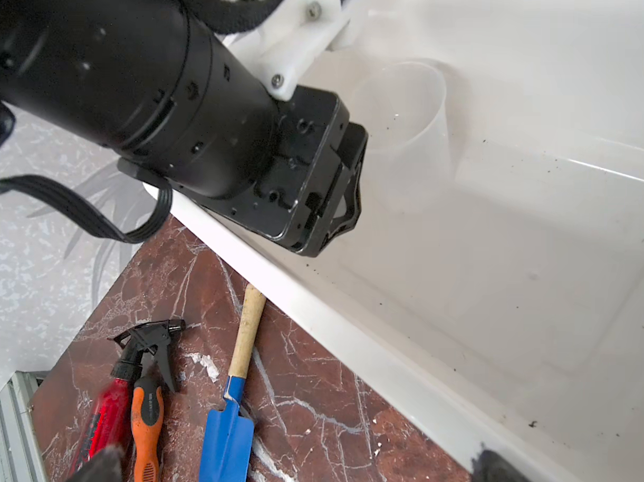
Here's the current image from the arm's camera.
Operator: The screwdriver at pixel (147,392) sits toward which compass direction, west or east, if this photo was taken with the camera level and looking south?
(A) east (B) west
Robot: A
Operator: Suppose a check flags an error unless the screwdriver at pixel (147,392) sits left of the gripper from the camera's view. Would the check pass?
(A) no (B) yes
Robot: B
